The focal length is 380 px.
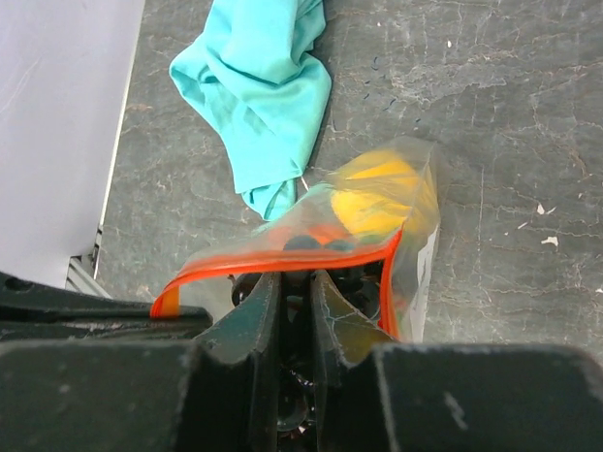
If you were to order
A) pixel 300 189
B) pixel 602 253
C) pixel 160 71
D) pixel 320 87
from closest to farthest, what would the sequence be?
pixel 602 253 < pixel 320 87 < pixel 300 189 < pixel 160 71

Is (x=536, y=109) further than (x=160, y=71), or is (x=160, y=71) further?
(x=160, y=71)

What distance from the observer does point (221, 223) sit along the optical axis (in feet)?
1.59

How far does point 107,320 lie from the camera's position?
15.4 centimetres

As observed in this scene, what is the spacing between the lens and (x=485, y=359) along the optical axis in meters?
0.03

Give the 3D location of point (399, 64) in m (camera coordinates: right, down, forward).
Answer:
(0.091, -0.149, 0.348)

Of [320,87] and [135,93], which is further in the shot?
[135,93]

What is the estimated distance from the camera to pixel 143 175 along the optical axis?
0.58 m

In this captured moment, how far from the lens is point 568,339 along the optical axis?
0.28 meters

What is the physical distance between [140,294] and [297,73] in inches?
16.43

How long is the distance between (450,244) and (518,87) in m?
0.14

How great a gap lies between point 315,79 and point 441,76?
0.12m

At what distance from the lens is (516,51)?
11.63 inches

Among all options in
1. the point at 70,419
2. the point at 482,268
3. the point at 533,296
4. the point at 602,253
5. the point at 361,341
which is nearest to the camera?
the point at 70,419

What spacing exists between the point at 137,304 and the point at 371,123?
0.910 feet

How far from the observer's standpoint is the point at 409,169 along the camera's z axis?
0.32m

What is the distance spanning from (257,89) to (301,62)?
5.3 cm

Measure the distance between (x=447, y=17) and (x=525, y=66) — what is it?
80 mm

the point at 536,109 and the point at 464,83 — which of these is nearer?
the point at 536,109

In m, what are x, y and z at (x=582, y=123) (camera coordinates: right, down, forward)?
(0.205, -0.075, 0.274)

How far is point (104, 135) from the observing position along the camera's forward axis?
2.170 feet

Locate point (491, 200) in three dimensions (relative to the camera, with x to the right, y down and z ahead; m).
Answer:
(0.156, -0.021, 0.310)

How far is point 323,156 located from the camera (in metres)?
0.40
